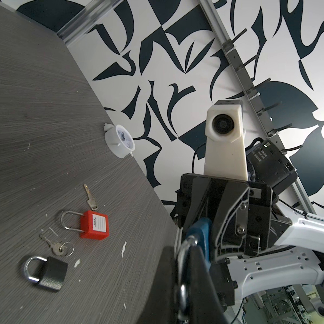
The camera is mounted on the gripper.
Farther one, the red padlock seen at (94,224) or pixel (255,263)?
Pixel (255,263)
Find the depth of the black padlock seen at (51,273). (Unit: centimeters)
24.6 centimeters
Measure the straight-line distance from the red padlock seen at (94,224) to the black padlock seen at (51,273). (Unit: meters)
0.089 meters
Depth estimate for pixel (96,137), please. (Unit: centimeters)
49.6 centimeters
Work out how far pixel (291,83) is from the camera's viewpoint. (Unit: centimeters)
55.0 centimeters
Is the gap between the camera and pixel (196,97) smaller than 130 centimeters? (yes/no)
Yes
